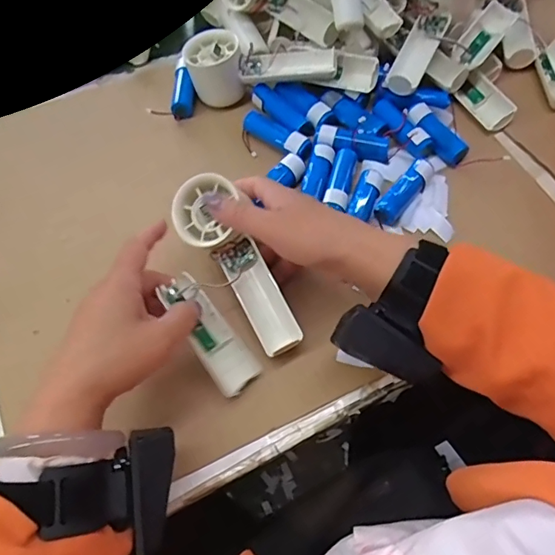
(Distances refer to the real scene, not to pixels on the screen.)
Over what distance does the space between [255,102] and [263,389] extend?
29.9 cm

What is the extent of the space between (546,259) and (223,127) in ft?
1.105

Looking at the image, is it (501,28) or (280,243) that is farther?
(501,28)

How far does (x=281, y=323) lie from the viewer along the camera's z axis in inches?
14.99

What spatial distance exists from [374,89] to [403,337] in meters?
0.293

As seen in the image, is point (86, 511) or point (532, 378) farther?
point (532, 378)

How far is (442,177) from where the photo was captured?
46.3 centimetres

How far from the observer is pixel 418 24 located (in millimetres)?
503

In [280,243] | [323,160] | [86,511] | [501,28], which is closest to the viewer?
[86,511]

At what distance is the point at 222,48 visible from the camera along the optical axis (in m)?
0.486

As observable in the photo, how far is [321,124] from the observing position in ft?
1.559

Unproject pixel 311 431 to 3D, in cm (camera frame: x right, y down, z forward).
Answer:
(2.5, 11.6, 36.5)

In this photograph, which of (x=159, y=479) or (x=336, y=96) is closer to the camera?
(x=159, y=479)

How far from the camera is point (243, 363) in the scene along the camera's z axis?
37.4cm

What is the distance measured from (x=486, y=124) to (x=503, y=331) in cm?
28.0

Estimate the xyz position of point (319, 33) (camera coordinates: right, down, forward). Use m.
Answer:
(0.044, -0.258, 0.512)

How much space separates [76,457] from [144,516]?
0.058 metres

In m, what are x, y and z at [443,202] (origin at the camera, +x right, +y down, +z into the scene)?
(0.154, -0.069, 0.450)

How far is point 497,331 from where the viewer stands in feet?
0.977

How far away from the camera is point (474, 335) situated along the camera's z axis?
0.304 meters

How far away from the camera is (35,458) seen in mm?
256

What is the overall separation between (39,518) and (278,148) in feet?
1.177

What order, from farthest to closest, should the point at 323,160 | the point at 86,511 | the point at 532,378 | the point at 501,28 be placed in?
the point at 501,28 > the point at 323,160 > the point at 532,378 > the point at 86,511
